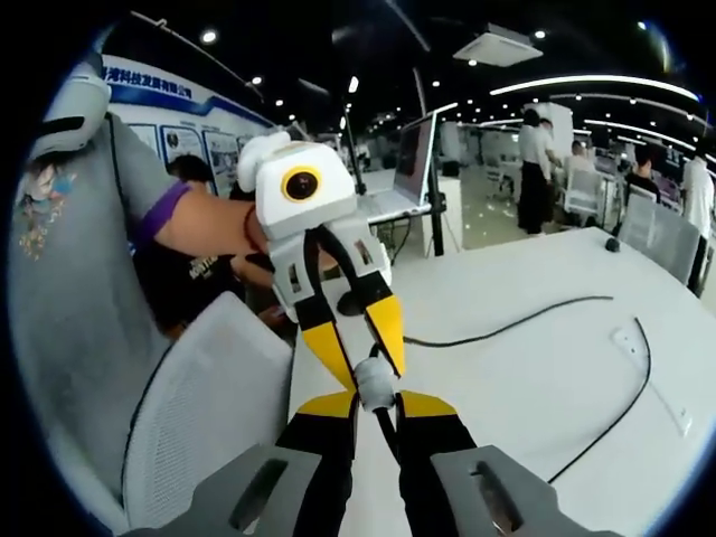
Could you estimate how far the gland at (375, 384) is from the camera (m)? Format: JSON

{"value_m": 0.114}

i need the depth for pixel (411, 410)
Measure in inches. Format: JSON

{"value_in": 3.5}

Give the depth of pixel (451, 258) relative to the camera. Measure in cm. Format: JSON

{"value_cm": 62.0}

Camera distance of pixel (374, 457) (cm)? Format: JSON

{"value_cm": 22.6}

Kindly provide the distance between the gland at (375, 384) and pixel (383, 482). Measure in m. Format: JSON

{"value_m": 0.194}

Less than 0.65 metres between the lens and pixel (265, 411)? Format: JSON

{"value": true}

